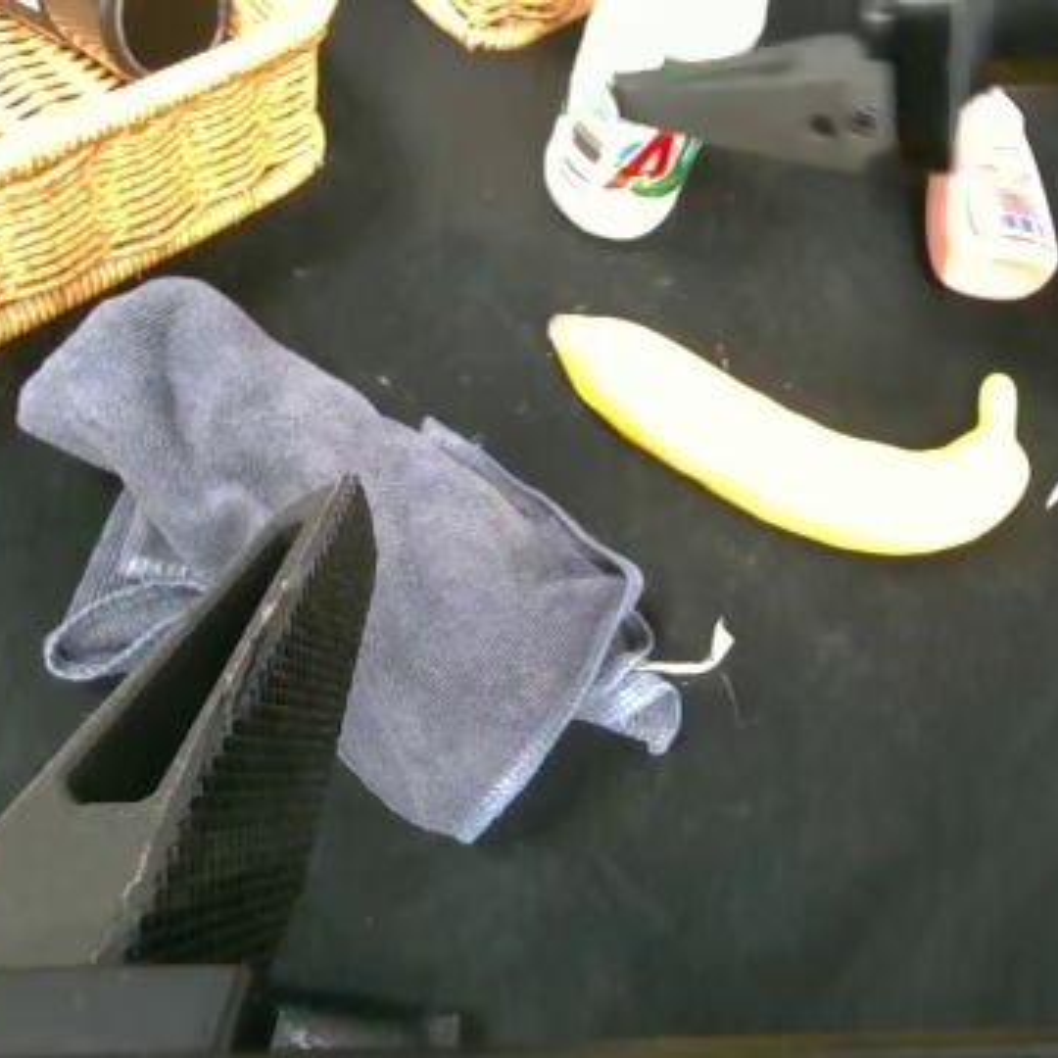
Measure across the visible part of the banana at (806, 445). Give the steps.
True size ≈ 15.8 cm
Opposite edges: (600, 415), (1027, 477)
Apparent size = √((1027 − 600)² + (477 − 415)²) = 431 px
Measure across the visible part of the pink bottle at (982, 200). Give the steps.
True size ≈ 5.2 cm
Opposite edges: (926, 214), (1043, 185)
Apparent size = √((1043 − 926)² + (214 − 185)²) = 121 px
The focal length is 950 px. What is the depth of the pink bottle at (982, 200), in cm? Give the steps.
Distance from the camera = focal length × true size ÷ apparent size = 950 × 5.2 ÷ 121 = 40.8 cm
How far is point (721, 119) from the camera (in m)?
0.265
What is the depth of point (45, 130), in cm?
23.3
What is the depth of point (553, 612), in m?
0.244
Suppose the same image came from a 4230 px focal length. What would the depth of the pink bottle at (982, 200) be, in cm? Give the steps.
Distance from the camera = focal length × true size ÷ apparent size = 4230 × 5.2 ÷ 121 = 181.8 cm
